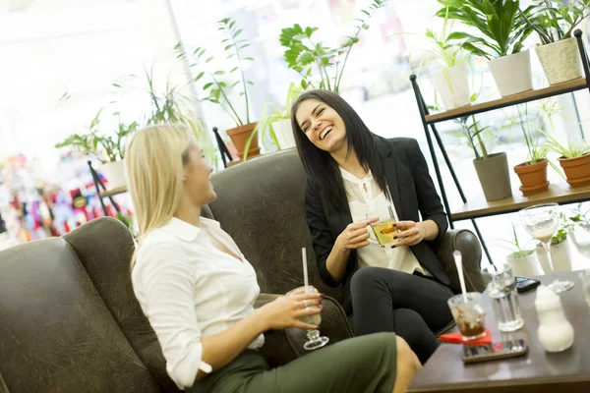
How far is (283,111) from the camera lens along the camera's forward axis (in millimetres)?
4207

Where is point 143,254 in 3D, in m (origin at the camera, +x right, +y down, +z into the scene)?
(-0.39, 0.15, 1.75)

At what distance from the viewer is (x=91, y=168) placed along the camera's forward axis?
372 cm

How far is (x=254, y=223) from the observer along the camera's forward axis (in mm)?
2730

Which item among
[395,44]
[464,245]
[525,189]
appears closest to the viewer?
[464,245]

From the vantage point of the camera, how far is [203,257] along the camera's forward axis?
5.99 feet

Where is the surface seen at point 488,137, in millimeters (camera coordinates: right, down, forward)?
(1000, -308, 3516)

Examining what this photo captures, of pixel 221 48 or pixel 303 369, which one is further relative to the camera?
pixel 221 48

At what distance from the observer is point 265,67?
13.7ft

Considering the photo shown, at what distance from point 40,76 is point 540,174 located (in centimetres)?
300

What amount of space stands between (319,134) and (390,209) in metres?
0.42

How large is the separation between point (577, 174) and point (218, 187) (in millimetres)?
1463

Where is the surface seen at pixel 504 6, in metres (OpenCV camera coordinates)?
(0.82, -0.75, 2.66)

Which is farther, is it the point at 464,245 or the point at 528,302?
the point at 464,245

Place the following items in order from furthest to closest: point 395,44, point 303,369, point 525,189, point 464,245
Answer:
point 395,44 → point 525,189 → point 464,245 → point 303,369

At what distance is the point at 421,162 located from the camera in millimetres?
2561

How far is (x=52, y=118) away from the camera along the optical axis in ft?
14.0

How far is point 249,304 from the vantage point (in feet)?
6.26

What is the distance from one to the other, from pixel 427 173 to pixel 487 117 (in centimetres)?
111

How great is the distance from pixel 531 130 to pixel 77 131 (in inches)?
107

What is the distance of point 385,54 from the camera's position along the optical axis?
3742mm

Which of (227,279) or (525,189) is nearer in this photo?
(227,279)

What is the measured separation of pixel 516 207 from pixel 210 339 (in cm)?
166
